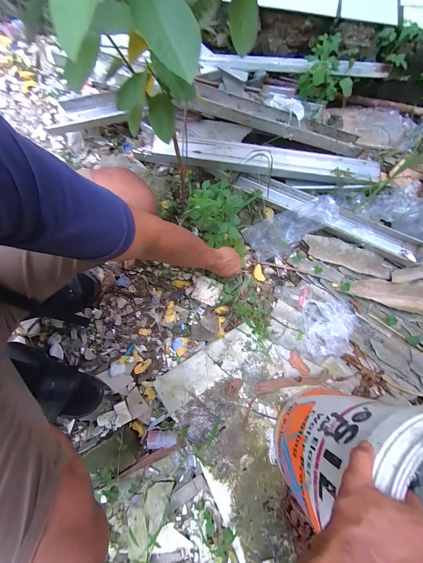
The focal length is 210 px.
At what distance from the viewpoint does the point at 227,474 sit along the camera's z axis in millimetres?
515

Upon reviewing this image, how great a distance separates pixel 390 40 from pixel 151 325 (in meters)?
1.046

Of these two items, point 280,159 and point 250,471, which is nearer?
point 250,471

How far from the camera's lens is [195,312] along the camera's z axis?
0.659 m

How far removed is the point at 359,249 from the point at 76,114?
3.204 feet

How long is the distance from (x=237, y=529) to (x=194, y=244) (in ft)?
2.196

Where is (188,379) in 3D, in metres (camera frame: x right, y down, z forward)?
(-0.063, 0.274, 0.580)

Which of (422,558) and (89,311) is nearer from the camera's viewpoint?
(422,558)

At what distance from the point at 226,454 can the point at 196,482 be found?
0.099 m

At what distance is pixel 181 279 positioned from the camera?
2.181ft

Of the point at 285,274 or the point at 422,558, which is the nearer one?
the point at 422,558

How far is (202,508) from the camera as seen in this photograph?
19.66 inches

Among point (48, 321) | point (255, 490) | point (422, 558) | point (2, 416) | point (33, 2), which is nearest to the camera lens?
point (422, 558)

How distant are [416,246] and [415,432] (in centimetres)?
61.0

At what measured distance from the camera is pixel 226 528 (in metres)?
0.474

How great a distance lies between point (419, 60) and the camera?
603mm

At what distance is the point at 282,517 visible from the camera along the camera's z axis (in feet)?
1.619

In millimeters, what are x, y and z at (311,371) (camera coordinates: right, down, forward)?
(288, 259, 593)

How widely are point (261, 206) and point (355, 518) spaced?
697 millimetres

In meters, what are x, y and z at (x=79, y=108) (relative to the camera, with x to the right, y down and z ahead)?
(-0.407, -0.537, 0.640)

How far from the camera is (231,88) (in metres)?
0.695

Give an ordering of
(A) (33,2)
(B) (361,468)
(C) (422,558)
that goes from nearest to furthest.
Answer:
(C) (422,558) < (B) (361,468) < (A) (33,2)

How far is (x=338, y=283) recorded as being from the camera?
638 mm
